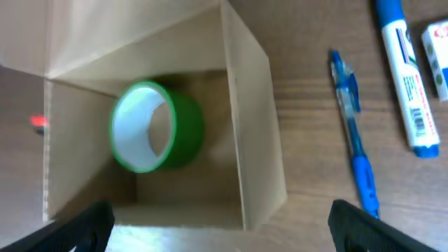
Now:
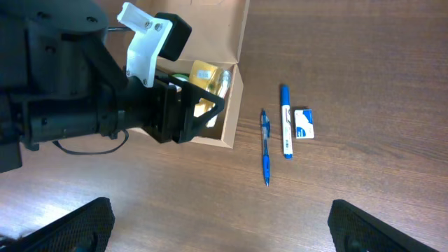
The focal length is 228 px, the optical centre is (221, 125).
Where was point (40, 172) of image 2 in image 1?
[23, 213]
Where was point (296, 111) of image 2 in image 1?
[432, 28]
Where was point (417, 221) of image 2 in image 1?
out of view
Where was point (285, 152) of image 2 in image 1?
[415, 141]
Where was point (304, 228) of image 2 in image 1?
out of view
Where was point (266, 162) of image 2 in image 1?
[364, 173]
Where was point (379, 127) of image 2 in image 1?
out of view
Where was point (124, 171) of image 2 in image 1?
hidden
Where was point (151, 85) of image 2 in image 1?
moved
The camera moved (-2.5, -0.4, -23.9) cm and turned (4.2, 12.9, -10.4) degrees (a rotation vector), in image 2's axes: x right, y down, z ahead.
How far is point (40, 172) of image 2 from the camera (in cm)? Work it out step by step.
Same point in image 1: (23, 213)
Lens distortion: small
Corrected for the turn = (23, 213) rotated by (-4.2, -12.9, 10.4) degrees = (-122, 207)
Parallax in x = -122 - 40 = -162 px
Pixels from centre = -122 - 221 = -343 px
Depth = (focal length · move right - pixels from centre · move ahead) / parallax = (228 · (-2.5) - (-343) · (-23.9)) / (-162) = (-570 - 8197.7) / (-162) = -8767.7 / (-162) = 54.1 cm
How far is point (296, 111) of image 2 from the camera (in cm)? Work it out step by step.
Same point in image 1: (432, 28)
Lens distortion: small
Corrected for the turn = (432, 28) rotated by (-4.2, -12.9, 10.4) degrees = (359, 89)
Parallax in x = 359 - 296 = 63 px
Pixels from centre = 359 - 221 = 138 px
Depth = (focal length · move right - pixels from centre · move ahead) / parallax = (228 · (-2.5) - 138 · (-23.9)) / 63 = (-570 - (-3298.2)) / 63 = 2728.2 / 63 = 43.3 cm
